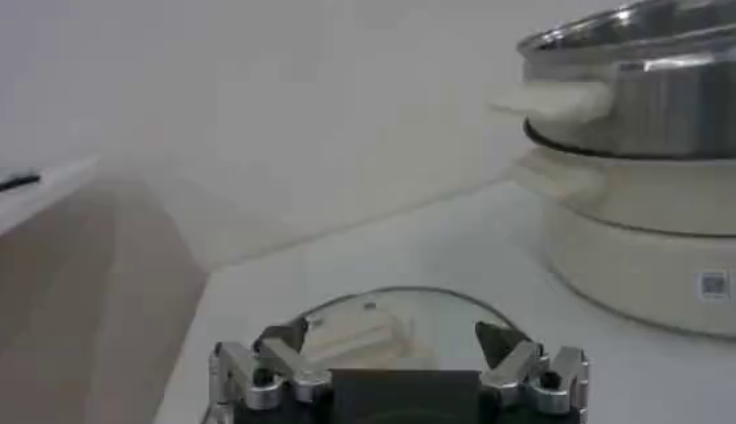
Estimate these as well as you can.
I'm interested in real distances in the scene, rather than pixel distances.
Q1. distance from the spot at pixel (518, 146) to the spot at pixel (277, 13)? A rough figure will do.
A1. Around 39 cm.

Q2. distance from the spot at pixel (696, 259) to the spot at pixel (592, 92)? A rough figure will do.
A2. Around 14 cm.

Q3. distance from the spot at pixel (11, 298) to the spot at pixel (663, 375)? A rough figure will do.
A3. Around 82 cm.

